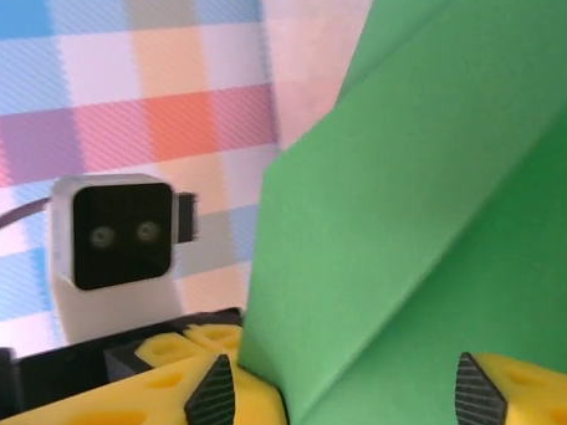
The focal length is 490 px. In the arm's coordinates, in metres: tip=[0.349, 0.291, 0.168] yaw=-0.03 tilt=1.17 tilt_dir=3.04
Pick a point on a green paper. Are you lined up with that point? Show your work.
Green paper: pixel (373, 195)
Spot straight below the gripper: (527, 318)
Offset right in the picture: about -0.026 m
Offset up in the picture: about 0.024 m
Picture right, in the arm's axes = (cos(yaw), sin(yaw)) = (cos(-0.03), sin(-0.03)) = (1.000, -0.030)
Picture up, in the arm's axes = (-sin(yaw), cos(yaw)) = (0.030, 1.000)
Move = offset right * picture right + offset up * picture up = -0.026 * (1.000, -0.030) + 0.024 * (0.030, 1.000) = (-0.025, 0.025) m
Goal = tip + move = (0.349, 0.291) + (-0.025, 0.025) = (0.324, 0.316) m
Length of the move = sqrt((-0.025)^2 + 0.025^2) = 0.035 m
Lined up (within 0.02 m)? 0.035 >= 0.02, so no
